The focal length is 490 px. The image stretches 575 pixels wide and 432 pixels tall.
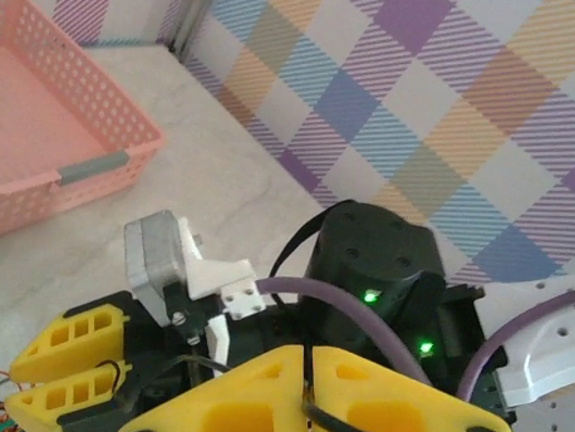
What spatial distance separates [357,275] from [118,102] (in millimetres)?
445

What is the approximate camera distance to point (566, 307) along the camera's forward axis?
282 mm

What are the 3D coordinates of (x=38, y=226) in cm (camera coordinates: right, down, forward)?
(-25.0, 1.0, 50.2)

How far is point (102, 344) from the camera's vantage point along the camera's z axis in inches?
10.63

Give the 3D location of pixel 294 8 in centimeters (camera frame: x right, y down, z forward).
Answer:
(1.1, -33.8, 78.2)

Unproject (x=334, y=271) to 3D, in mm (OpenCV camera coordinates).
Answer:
(23, 27, 245)

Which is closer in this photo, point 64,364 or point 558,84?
point 64,364

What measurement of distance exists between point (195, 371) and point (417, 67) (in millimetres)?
586

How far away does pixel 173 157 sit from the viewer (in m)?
0.677

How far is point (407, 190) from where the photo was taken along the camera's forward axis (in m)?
0.768

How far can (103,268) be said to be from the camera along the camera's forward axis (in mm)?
509

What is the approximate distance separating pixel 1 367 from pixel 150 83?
48.7 cm

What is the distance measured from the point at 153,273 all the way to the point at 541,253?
0.626m

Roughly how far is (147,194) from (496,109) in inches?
18.72

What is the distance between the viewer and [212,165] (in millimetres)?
710

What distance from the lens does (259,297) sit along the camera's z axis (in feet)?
0.717

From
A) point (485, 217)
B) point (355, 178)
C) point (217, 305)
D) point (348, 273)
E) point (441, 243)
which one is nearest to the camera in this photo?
point (217, 305)

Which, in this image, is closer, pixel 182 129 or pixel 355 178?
pixel 182 129

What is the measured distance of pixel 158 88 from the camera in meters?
0.769

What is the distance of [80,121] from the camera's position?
0.619m

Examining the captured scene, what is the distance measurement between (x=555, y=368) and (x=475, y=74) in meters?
0.484

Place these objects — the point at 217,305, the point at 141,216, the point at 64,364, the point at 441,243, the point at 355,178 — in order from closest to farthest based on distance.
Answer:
the point at 217,305 < the point at 64,364 < the point at 141,216 < the point at 441,243 < the point at 355,178
